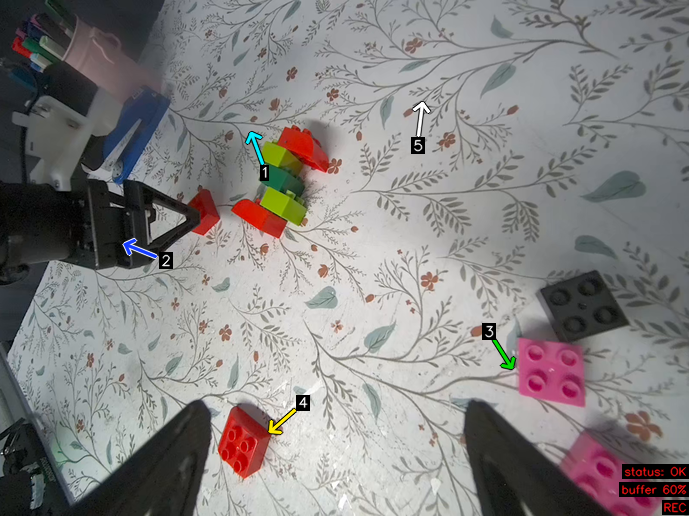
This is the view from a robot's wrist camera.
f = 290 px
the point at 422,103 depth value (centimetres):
26.7
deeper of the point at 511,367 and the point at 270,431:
point at 270,431
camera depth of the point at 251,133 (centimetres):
35.8
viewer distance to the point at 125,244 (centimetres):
24.1
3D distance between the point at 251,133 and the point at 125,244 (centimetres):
19.0
